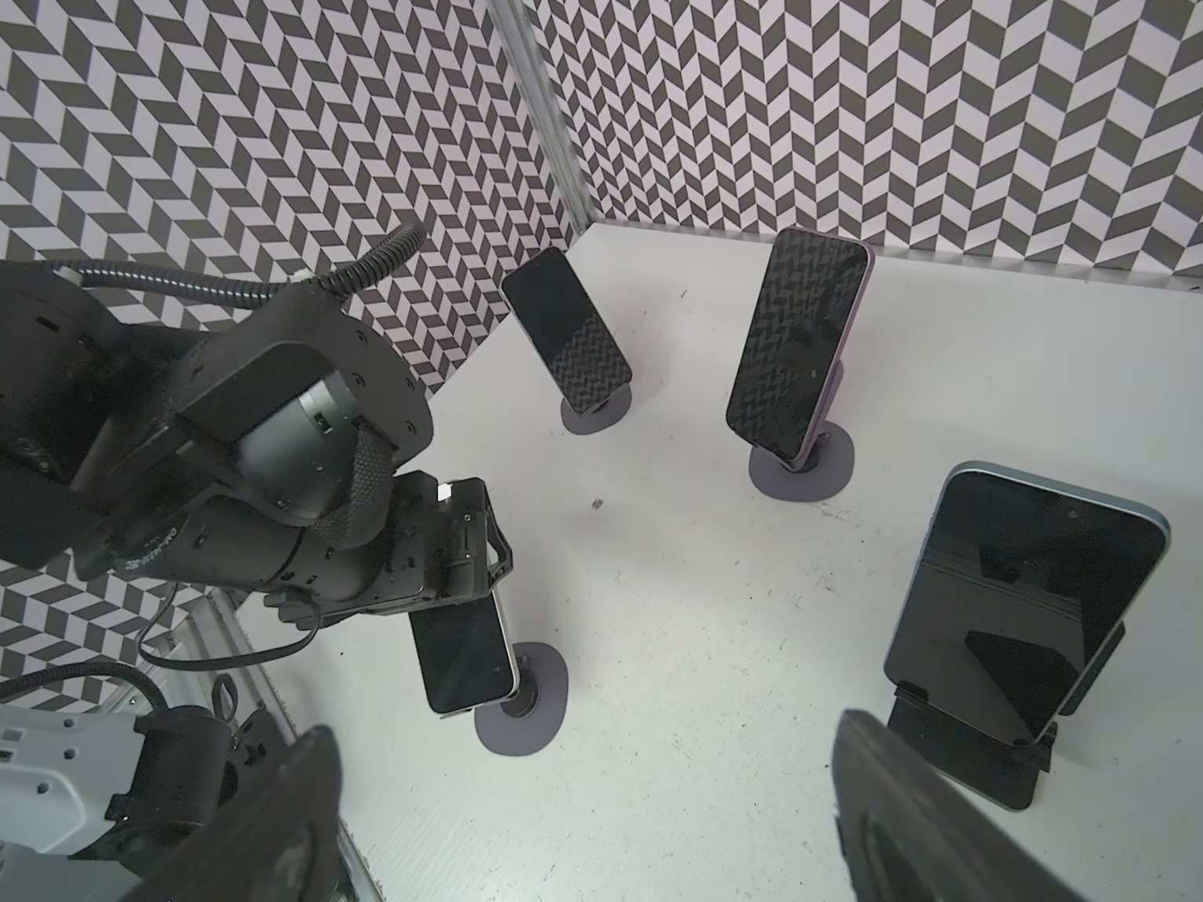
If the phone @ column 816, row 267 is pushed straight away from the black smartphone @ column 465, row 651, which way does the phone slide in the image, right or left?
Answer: right
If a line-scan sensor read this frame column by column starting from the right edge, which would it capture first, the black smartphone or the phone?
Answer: the phone
